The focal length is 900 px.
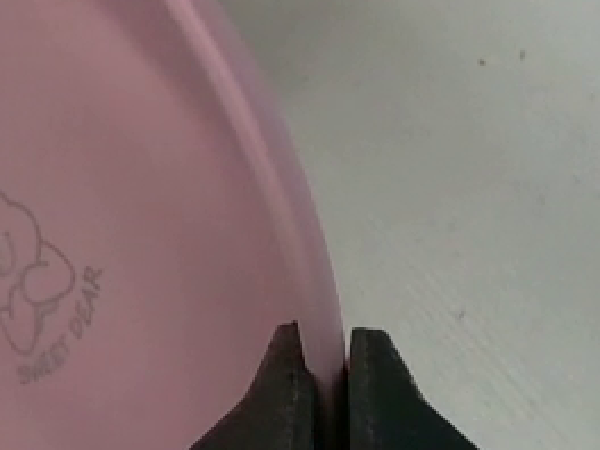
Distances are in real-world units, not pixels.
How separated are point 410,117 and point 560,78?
75 mm

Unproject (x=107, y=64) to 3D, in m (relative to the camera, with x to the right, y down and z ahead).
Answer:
(-0.034, -0.028, 0.160)

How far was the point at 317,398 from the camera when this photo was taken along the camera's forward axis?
11.7 centimetres

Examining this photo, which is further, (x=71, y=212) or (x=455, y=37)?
(x=455, y=37)

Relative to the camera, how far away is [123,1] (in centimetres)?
15.0

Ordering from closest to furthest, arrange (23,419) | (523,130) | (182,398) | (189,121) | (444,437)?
(444,437) → (189,121) → (182,398) → (23,419) → (523,130)

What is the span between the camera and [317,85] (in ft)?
1.407

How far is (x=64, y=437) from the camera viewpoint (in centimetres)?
19.6

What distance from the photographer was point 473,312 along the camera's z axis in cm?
40.8

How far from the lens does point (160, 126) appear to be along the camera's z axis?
0.515 ft

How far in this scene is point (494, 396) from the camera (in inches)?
15.80

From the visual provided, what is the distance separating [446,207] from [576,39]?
10.5 centimetres

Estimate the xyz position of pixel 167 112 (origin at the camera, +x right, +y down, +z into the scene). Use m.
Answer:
(-0.023, -0.019, 0.155)

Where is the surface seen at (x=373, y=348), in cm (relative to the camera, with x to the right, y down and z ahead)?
(1.1, 1.8, 12.9)

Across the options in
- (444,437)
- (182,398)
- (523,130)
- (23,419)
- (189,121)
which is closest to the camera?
(444,437)

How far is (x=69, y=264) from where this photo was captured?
183 mm

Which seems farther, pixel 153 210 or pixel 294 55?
pixel 294 55

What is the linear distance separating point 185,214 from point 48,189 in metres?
0.035

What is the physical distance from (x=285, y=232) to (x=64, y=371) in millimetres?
90

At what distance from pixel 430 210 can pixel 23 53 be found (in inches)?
10.72

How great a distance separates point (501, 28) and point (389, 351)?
33.2 centimetres

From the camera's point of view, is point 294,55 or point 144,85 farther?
point 294,55

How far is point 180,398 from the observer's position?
175 millimetres
